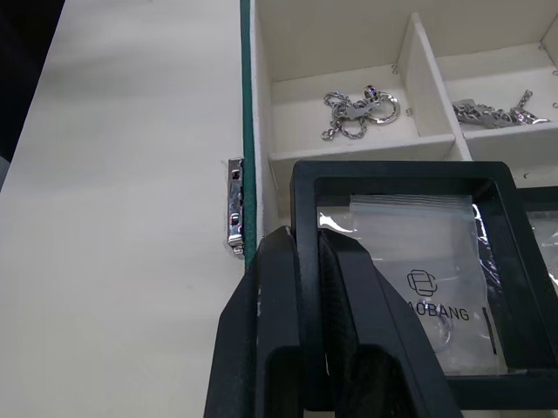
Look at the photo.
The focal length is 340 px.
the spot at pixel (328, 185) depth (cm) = 10.5
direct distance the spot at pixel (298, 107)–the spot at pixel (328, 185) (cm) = 10.4
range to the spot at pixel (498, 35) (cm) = 18.0
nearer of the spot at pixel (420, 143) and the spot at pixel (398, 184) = spot at pixel (398, 184)
